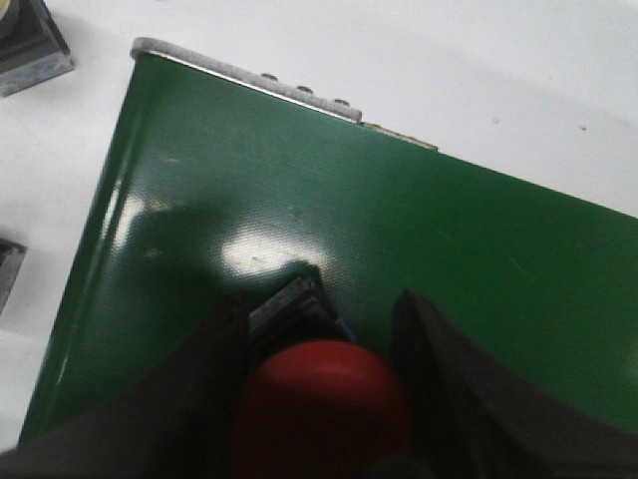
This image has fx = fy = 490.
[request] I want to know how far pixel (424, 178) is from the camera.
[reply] Around 182 mm.
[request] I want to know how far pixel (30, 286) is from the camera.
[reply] Around 214 mm.
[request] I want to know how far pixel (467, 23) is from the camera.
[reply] Around 267 mm.
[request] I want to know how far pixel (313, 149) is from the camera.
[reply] Around 173 mm.
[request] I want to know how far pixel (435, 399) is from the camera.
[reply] Around 94 mm.
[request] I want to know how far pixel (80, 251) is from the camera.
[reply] Around 159 mm.
